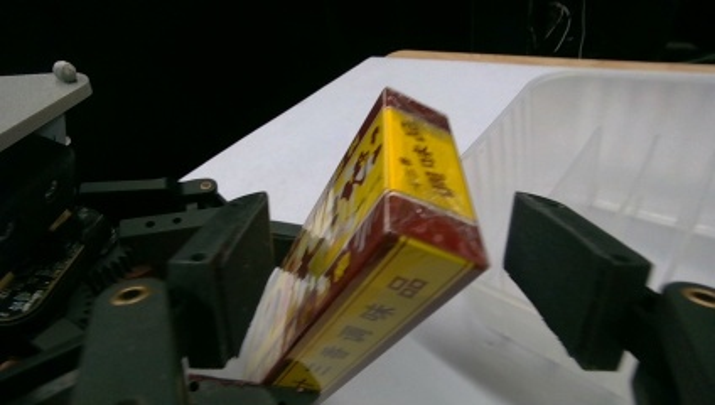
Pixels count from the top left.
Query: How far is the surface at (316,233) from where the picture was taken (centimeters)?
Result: 11.9 cm
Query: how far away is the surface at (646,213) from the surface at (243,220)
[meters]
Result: 0.256 m
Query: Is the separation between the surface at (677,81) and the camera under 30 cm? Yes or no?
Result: Yes
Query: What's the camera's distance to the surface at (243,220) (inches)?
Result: 3.1 in
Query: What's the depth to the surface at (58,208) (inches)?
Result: 5.2 in
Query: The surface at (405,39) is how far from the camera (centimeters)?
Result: 149.4 cm
